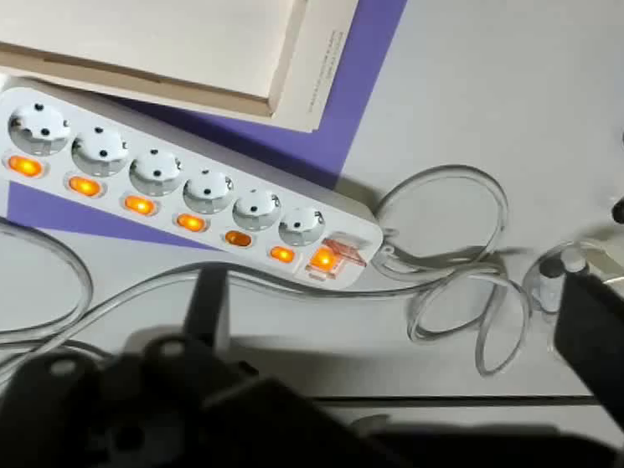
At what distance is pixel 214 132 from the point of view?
1.573ft

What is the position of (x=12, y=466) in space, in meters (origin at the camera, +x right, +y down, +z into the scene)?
(-0.041, 0.032, 0.083)

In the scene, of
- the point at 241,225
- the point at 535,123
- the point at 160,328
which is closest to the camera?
the point at 241,225

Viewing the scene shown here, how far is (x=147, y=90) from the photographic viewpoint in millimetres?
437

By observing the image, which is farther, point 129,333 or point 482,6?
point 129,333

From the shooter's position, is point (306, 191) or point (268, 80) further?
point (306, 191)

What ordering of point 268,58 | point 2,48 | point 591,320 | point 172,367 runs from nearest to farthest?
point 172,367 < point 591,320 < point 2,48 < point 268,58

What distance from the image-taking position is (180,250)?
1.774 feet

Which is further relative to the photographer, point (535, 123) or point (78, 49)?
point (535, 123)

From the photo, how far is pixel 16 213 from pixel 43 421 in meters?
0.438

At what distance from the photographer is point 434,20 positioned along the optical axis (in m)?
0.473

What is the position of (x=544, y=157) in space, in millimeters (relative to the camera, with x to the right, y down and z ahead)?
(212, -70, 574)

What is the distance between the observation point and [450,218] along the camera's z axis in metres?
0.588

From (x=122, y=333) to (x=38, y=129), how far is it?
0.228 metres

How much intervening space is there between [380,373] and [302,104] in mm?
353

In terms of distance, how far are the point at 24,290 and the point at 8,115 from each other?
179 millimetres

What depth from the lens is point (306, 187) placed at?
51.1 cm

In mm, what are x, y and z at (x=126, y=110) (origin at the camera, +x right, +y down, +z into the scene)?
(-137, -91, 446)

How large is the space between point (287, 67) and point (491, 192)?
0.790ft

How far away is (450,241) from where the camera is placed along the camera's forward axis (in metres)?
0.603

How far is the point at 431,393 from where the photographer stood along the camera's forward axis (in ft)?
2.424

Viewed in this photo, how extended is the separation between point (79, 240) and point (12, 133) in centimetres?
11.8

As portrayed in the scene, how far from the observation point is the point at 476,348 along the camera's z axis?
2.321ft
